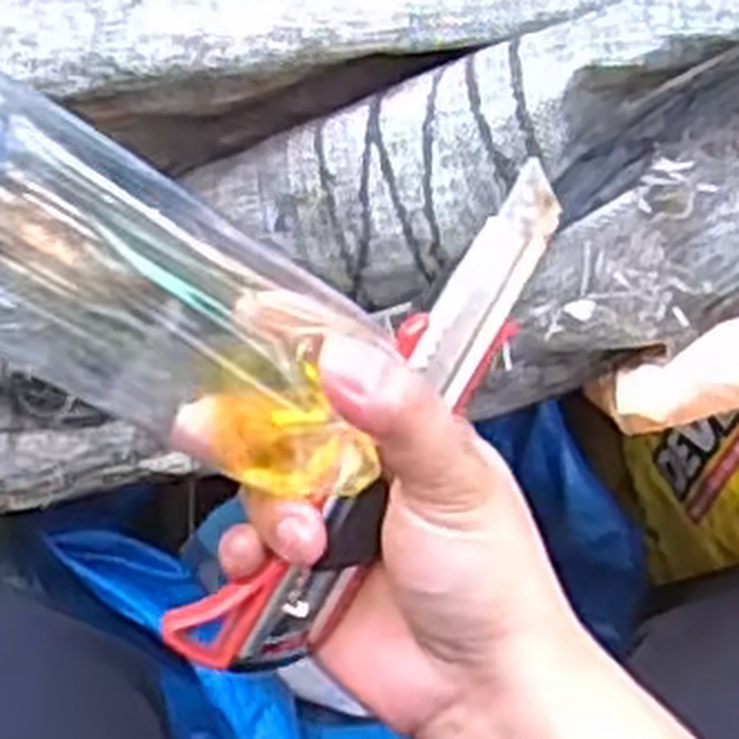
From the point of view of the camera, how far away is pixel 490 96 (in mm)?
511

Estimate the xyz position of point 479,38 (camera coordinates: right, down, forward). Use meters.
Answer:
(0.046, -0.136, 0.532)

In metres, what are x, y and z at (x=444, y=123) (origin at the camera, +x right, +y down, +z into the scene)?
(0.030, -0.098, 0.516)

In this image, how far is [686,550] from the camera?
2.442 feet

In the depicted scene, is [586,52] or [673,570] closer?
[586,52]

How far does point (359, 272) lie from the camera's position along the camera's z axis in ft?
1.76

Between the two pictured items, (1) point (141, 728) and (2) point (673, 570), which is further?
(2) point (673, 570)

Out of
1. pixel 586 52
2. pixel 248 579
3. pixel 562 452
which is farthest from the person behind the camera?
pixel 562 452

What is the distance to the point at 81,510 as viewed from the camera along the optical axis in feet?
2.24

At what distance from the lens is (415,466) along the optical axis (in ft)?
1.09

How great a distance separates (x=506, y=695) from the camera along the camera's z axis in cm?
34.9

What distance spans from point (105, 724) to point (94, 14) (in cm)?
28.4

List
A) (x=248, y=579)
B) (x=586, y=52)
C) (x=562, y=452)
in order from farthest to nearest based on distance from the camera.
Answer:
1. (x=562, y=452)
2. (x=586, y=52)
3. (x=248, y=579)

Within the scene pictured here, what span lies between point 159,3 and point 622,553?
1.359 feet

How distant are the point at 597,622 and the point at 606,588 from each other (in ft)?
0.08

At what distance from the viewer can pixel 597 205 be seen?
511 millimetres

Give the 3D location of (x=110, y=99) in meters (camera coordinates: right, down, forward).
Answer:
(-0.106, -0.111, 0.531)

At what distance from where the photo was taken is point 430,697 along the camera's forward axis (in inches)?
14.07

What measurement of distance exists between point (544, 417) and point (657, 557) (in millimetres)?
104

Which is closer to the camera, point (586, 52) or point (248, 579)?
point (248, 579)

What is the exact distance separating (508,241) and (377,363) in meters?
0.06

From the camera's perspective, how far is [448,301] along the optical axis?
372 millimetres

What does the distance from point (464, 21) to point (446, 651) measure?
0.28m
